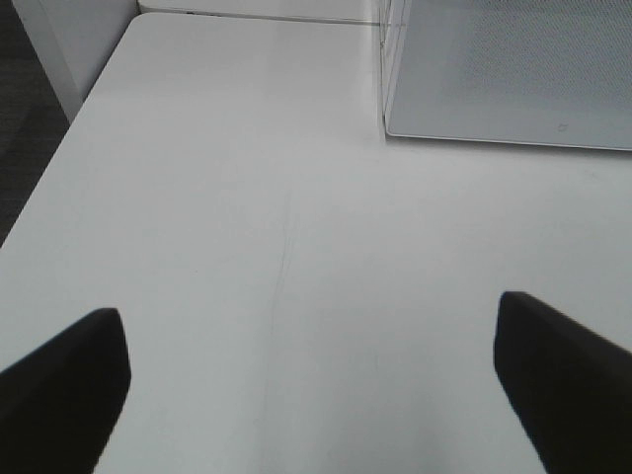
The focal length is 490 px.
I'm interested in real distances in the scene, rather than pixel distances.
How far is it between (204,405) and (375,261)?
18.5 centimetres

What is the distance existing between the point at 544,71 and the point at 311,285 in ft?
0.959

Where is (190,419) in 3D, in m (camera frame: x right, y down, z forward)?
(-0.088, 0.144, 0.348)

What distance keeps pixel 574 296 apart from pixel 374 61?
1.236 feet

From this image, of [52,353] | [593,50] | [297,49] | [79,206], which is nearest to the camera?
[52,353]

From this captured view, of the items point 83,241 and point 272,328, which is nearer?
point 272,328

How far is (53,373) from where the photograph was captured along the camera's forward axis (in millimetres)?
89

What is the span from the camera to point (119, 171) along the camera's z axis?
50.6 cm

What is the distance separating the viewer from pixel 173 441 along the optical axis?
33.8cm

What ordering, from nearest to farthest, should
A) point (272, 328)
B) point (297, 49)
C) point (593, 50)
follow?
point (272, 328)
point (593, 50)
point (297, 49)

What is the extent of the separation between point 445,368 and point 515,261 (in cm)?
12.8

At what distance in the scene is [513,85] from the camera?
469 millimetres

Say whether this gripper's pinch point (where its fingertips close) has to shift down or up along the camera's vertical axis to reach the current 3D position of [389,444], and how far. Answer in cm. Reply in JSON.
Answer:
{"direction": "down", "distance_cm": 12.7}

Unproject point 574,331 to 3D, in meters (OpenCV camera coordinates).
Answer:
(0.051, 0.023, 0.097)

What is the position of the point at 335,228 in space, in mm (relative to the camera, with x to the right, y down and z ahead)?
(20, 12, 462)

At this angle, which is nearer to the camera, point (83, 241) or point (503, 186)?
point (83, 241)

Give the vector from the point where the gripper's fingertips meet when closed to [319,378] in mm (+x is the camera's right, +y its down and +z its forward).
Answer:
(4, 91, 247)

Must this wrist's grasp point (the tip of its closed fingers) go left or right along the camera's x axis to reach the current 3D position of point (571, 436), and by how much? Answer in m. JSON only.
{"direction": "right", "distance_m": 0.048}

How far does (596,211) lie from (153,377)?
42.9cm

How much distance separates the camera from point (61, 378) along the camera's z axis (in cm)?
9.2

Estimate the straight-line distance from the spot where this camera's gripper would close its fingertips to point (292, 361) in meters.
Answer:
0.268

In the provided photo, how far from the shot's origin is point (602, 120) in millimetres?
494

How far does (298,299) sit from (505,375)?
0.301 meters

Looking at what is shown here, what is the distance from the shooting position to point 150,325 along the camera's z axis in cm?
39.4

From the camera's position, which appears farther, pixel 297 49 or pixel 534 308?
pixel 297 49

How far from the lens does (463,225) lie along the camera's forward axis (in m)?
0.465

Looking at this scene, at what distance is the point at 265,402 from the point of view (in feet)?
1.169
